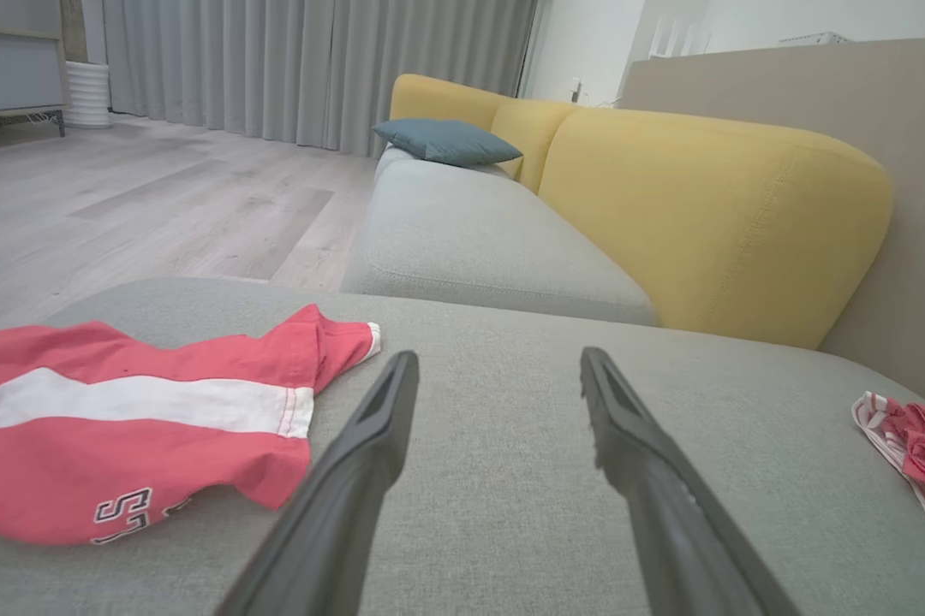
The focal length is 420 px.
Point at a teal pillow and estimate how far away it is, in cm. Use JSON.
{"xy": [450, 142], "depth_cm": 164.4}
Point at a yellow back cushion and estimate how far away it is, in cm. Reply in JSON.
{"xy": [731, 208], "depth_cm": 69.3}
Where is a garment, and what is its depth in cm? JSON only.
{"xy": [104, 422], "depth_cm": 20.9}
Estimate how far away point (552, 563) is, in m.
0.227
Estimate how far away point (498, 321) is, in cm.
47.3
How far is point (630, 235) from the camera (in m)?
0.971
